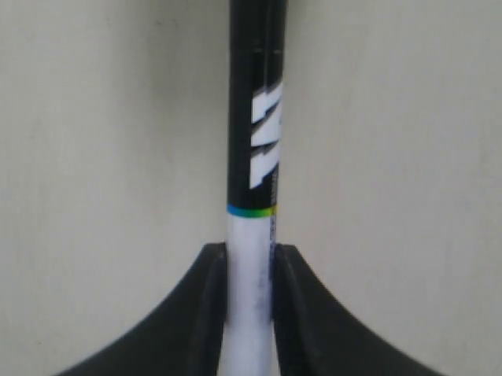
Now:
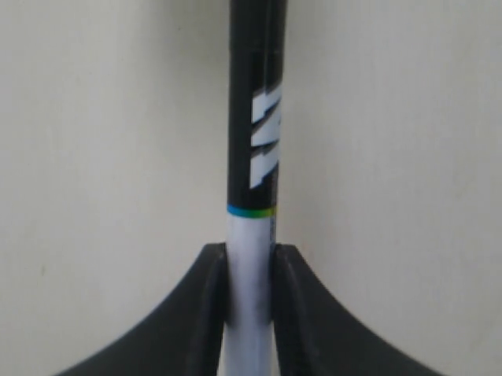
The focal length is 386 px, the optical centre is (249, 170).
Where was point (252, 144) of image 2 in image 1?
moved
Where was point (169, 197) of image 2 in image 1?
out of view
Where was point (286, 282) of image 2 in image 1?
on the gripper
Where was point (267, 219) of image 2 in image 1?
moved
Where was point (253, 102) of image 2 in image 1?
moved
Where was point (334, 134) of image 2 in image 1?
out of view
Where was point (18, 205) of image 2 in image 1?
out of view
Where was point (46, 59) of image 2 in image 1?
out of view
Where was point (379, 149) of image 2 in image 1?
out of view
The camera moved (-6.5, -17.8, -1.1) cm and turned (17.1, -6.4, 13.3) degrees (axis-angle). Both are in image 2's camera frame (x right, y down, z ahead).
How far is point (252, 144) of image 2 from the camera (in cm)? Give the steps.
Match in image 1: it moved, so can't triangulate
Estimated depth: about 9.4 cm
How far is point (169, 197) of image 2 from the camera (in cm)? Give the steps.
Match in image 1: out of view, so can't triangulate
Estimated depth: about 17.4 cm
